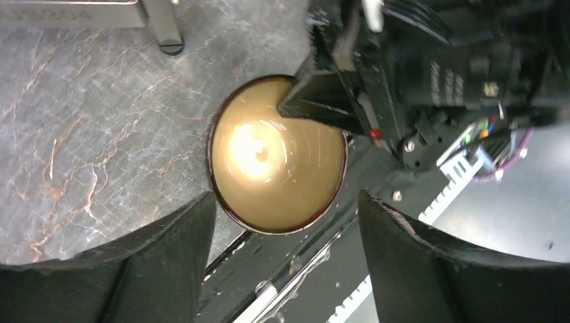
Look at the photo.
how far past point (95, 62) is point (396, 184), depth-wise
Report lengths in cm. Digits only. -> 5.0
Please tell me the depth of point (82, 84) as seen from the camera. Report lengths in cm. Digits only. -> 25.4
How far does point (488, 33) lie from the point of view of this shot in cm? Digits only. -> 11.4
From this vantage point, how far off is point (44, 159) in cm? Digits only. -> 24.3
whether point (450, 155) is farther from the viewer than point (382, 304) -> yes
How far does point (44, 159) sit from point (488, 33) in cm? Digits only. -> 31.9
